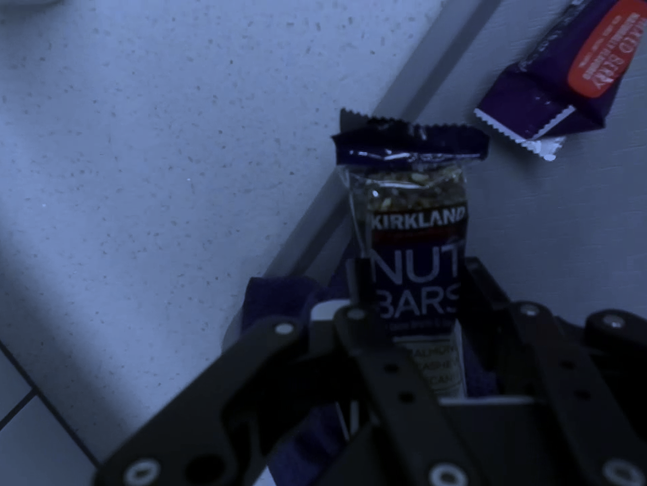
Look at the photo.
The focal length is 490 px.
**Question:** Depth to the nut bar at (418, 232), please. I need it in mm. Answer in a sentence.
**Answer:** The nut bar at (418, 232) sits 146 millimeters from the camera.

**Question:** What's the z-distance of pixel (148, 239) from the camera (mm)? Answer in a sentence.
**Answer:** Along the camera's viewing axis, pixel (148, 239) is 306 millimeters out.

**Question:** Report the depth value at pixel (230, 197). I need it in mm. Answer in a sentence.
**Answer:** From where the picture was taken, pixel (230, 197) is about 283 millimeters away.

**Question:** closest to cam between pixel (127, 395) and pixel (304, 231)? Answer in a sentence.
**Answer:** Checking pixel (127, 395) against pixel (304, 231), the one with less depth is pixel (304, 231).

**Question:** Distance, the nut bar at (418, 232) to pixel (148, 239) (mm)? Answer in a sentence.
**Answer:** The Euclidean distance from the nut bar at (418, 232) to pixel (148, 239) measures 210 millimeters.

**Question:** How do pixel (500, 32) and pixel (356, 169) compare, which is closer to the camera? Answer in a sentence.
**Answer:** Of pixel (500, 32) and pixel (356, 169), the one in front from the camera's view is pixel (356, 169).

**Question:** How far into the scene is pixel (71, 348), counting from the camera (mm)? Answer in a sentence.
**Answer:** The camera's distance to pixel (71, 348) comes out to 357 millimeters.

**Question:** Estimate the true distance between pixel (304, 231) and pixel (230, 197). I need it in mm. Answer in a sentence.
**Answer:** A string stretched from pixel (304, 231) to pixel (230, 197) would measure 51 millimeters.

